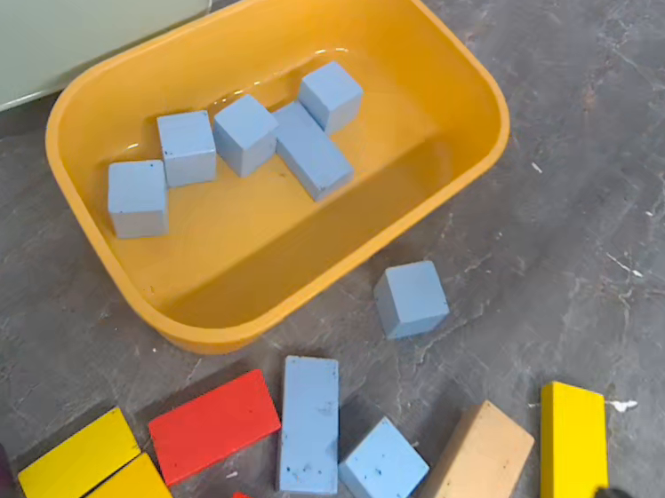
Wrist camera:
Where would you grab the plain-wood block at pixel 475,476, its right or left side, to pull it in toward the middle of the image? left
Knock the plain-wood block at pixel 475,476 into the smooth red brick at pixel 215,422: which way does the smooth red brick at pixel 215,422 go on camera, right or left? left
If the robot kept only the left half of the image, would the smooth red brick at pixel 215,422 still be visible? yes
